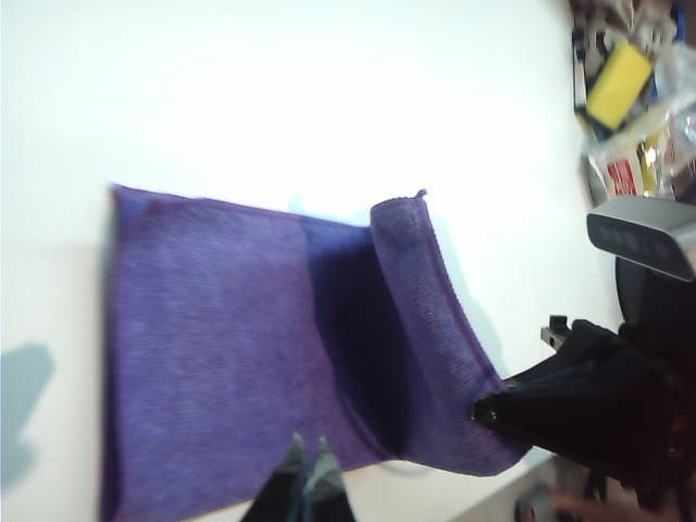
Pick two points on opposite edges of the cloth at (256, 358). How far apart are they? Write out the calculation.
Actual size: about 17.2 cm
Edge pixels: (109, 353), (490, 366)
Size in pixels = sqrt((490 - 109)^2 + (366 - 353)^2) = 381 px
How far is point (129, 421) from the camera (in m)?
0.20
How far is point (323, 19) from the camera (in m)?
0.34
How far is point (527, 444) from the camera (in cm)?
24.3
